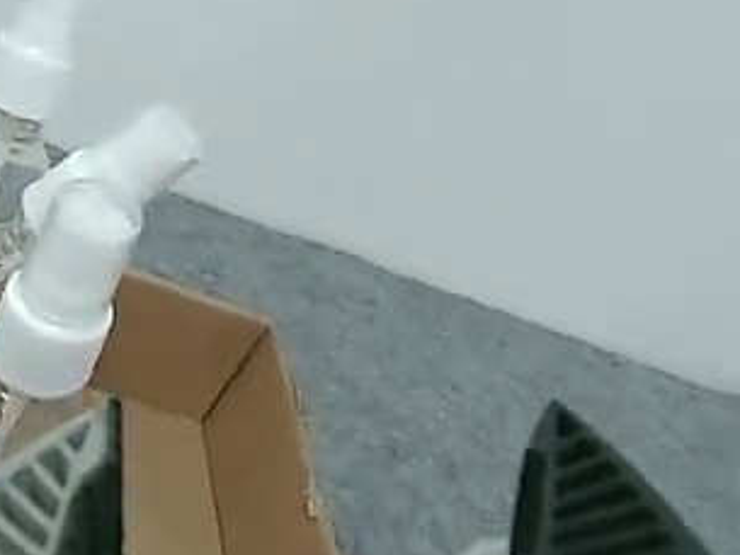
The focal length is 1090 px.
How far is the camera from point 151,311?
0.43 metres

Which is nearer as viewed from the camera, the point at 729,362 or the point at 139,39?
the point at 139,39

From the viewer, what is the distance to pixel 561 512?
0.359 feet

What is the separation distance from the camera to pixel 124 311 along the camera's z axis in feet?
1.41

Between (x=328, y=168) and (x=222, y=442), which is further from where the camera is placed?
(x=328, y=168)

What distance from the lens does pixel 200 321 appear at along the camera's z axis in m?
0.44

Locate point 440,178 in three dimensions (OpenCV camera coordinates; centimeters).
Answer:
(4.2, -5.9, 66.1)

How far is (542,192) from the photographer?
0.68 m

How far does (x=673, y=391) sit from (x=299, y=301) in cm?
29.9

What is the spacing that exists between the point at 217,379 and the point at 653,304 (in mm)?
398

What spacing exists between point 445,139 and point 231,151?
12.5cm

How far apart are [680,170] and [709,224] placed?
0.175 ft

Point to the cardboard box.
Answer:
(222, 473)

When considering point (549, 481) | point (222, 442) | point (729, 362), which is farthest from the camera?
point (729, 362)

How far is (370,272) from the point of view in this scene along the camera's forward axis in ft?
2.15

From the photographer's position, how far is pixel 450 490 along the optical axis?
0.54 m

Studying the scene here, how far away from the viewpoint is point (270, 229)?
0.63 metres

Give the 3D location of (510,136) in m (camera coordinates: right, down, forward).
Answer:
(0.081, -0.082, 0.650)
